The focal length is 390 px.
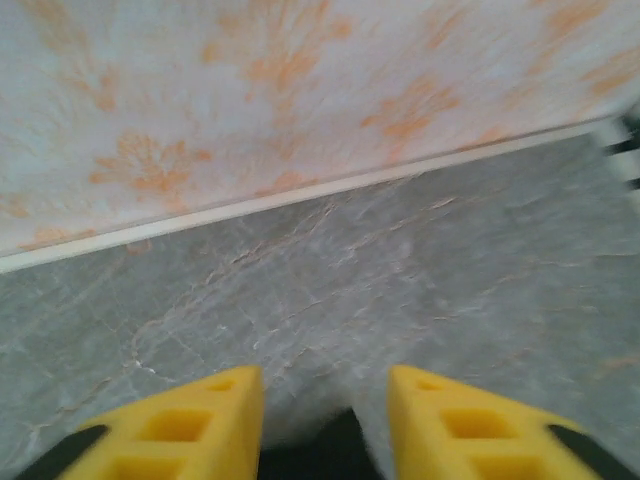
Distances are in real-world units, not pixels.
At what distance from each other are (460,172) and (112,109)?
19.7cm

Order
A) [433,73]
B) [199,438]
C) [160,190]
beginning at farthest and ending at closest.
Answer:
1. [160,190]
2. [433,73]
3. [199,438]

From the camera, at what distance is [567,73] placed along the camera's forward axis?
8.91 inches

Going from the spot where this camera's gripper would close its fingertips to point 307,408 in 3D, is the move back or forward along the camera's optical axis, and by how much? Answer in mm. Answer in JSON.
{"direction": "forward", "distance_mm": 101}

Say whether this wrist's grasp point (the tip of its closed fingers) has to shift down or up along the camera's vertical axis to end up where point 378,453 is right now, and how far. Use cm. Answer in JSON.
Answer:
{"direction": "down", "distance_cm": 7.0}

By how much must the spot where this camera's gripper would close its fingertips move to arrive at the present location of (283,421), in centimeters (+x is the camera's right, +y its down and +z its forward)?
(-2.0, 5.6, 9.8)

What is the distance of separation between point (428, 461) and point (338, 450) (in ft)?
0.476

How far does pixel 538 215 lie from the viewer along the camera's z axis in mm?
242

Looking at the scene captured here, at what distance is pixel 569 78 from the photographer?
233mm

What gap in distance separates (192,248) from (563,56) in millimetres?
231

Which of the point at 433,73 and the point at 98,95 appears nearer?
the point at 98,95

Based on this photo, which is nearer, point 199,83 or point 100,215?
point 199,83

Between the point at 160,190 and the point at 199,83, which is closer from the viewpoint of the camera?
the point at 199,83

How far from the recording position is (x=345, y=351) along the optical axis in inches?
8.10

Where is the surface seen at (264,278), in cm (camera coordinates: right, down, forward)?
(-3.3, 2.3, 21.7)

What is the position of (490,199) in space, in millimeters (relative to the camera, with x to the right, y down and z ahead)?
(104, -23, 244)

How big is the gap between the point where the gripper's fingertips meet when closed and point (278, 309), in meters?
0.121

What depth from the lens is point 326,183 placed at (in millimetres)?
243

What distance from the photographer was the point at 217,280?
215 mm

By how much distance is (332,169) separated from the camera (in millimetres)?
242

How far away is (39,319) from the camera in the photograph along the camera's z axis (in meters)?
0.203

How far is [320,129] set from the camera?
0.686ft

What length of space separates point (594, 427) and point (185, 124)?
0.827 feet

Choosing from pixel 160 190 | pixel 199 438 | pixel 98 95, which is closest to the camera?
pixel 199 438

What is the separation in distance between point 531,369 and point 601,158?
0.155 m

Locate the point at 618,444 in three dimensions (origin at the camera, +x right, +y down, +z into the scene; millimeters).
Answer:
(150, 106, 197)

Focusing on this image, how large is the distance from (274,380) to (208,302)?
0.054 m
